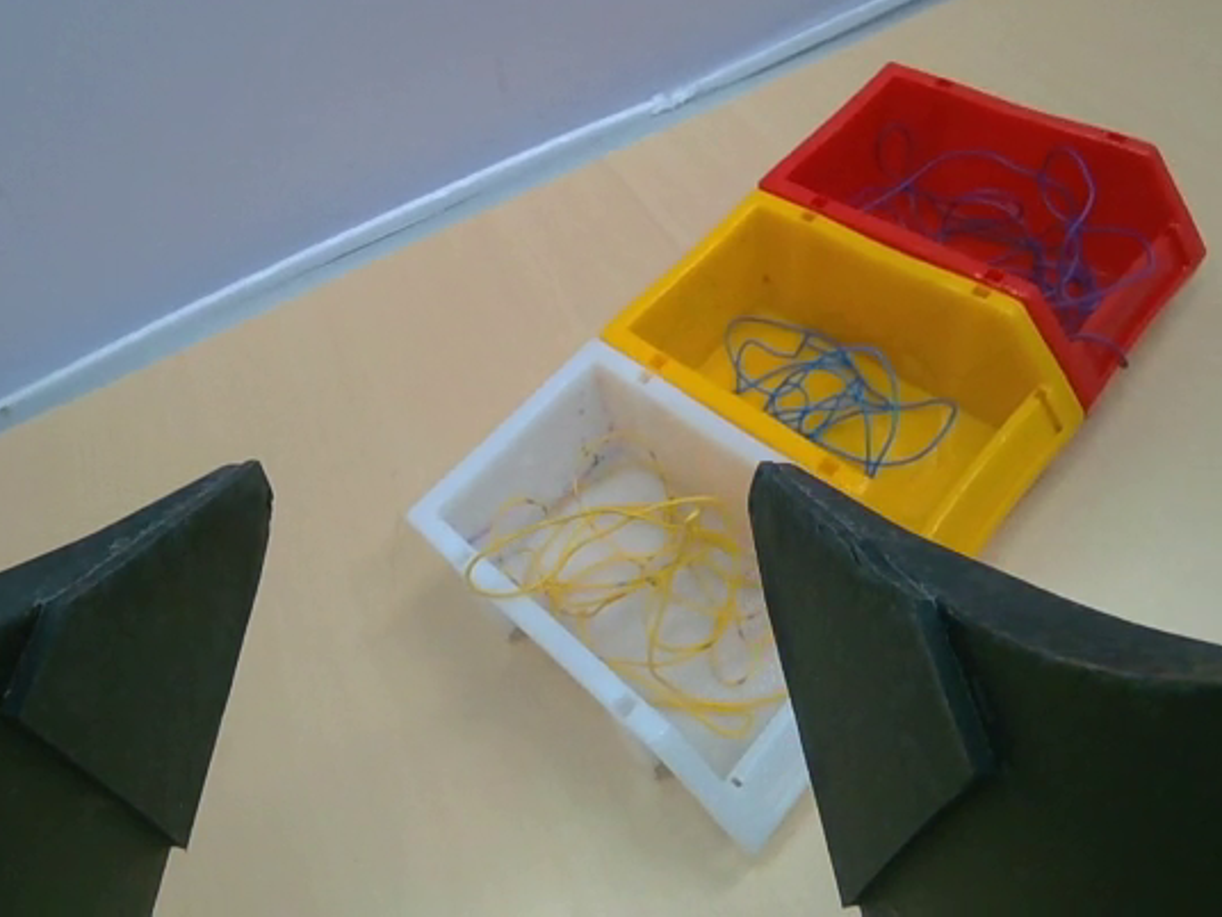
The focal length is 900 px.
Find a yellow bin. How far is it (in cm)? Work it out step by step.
Pixel: (958, 341)
Opposite edges: (694, 250), (1043, 466)
Apparent span = √((1043 - 694)² + (466 - 250)²) = 410 px
True span ≈ 18.0 cm
Depth = focal length · true span / apparent span = 900 · 18.0 / 410 = 39.5 cm
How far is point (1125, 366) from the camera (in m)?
0.40
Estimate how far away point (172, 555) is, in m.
0.11
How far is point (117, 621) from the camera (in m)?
0.10
